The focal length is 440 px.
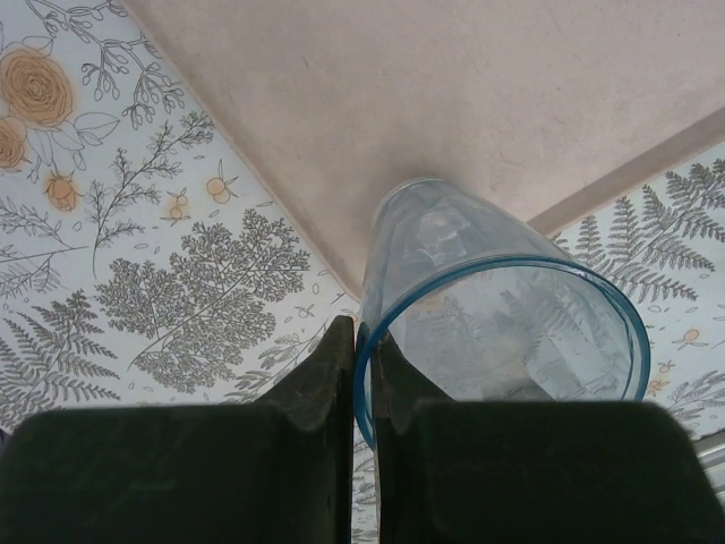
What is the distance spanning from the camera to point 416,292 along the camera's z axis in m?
0.113

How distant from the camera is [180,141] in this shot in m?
0.241

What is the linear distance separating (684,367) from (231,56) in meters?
0.333

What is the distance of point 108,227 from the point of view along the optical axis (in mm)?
265

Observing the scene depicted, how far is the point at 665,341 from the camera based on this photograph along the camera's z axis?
0.281m

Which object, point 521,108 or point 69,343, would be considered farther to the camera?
point 69,343

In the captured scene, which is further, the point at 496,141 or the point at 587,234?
the point at 587,234

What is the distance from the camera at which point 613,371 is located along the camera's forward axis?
13.1cm

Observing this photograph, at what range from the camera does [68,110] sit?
0.237 m

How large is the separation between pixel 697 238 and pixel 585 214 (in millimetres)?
68

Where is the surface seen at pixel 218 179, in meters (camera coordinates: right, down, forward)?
(-0.079, -0.053, 0.249)

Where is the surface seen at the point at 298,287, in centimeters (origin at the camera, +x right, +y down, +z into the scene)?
(-3.7, 0.9, 27.6)

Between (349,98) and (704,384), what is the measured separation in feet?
0.968

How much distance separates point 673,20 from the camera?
0.668 feet

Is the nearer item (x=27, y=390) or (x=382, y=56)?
(x=382, y=56)

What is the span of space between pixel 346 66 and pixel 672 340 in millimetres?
260

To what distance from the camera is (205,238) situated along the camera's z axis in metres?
0.265

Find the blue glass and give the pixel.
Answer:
(499,329)
